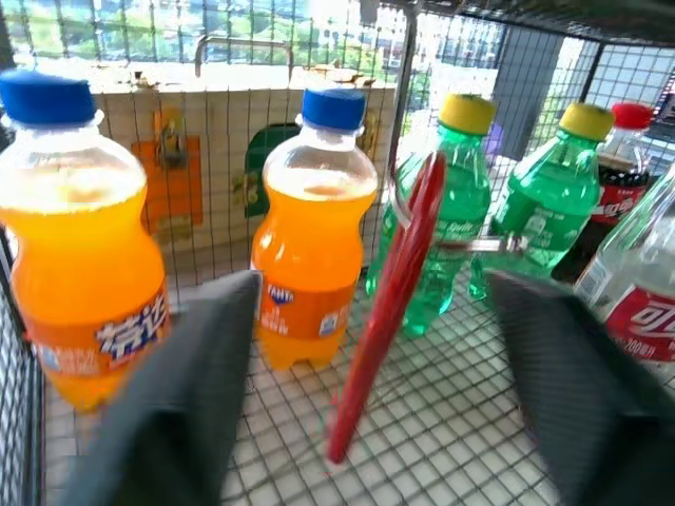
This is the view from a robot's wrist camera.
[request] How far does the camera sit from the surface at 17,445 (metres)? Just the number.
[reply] 0.192
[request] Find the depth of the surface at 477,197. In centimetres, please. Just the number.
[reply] 24.3
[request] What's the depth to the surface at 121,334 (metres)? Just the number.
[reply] 0.188
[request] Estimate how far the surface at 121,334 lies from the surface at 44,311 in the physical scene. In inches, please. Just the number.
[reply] 1.2
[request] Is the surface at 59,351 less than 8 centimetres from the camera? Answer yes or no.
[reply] No
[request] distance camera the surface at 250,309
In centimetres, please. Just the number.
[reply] 9.6
